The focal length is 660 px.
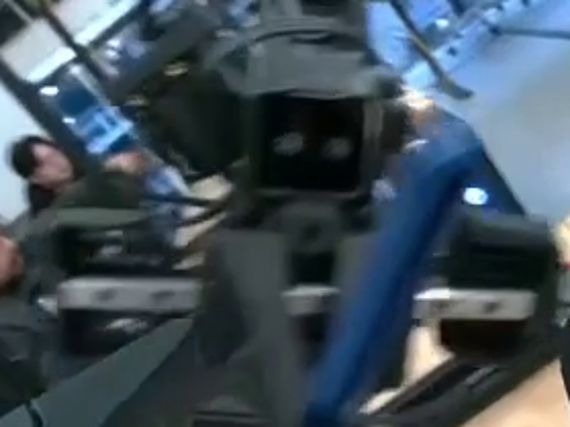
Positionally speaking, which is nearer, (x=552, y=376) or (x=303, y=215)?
(x=303, y=215)

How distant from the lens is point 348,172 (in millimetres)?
248

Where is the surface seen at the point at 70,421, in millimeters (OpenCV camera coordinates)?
(-23, 22, 72)

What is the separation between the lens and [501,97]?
385.3 centimetres

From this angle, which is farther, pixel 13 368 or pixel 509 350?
pixel 13 368

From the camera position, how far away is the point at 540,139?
307.1 centimetres

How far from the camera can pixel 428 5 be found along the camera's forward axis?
4.367m

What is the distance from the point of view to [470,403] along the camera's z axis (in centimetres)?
58.2

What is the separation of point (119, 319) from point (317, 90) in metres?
0.109

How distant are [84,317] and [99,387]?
0.564 ft

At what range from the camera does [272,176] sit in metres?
0.247

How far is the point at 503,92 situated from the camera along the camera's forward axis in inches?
153.18

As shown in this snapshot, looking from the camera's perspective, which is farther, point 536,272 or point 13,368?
point 13,368

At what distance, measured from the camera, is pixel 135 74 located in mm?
294

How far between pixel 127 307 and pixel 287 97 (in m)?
0.094

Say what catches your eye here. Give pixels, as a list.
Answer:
- stick (376,295)

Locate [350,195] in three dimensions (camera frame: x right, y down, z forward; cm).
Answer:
(2.5, -0.7, 25.1)

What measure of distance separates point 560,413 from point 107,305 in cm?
42.1
